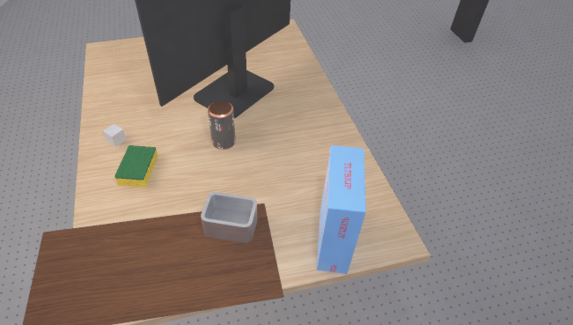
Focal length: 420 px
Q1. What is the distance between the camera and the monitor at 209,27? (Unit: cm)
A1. 108.2

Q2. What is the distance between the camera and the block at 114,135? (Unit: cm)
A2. 110.7

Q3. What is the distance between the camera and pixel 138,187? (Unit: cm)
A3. 103.4

